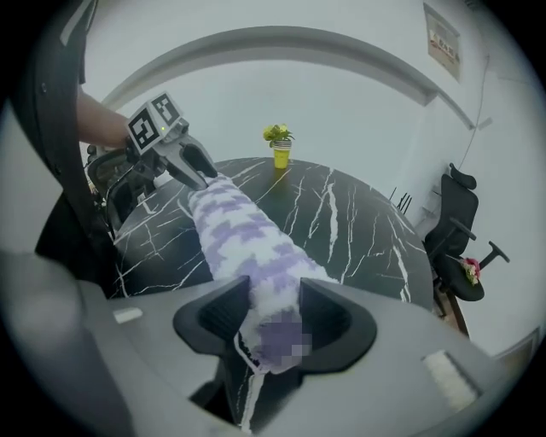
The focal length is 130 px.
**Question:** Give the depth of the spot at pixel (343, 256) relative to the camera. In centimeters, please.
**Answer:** Estimated at 19.3 cm.

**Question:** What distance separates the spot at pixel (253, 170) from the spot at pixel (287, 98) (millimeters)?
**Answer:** Somewhere around 603 mm.

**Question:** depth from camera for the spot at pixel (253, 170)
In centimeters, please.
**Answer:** Close to 46.9 cm.

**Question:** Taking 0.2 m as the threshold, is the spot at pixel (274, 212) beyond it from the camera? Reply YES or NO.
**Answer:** YES.

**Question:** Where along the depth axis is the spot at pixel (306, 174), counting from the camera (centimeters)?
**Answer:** The depth is 46.3 cm.

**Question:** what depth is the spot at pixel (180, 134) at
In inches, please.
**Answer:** 7.3 in, roughly.

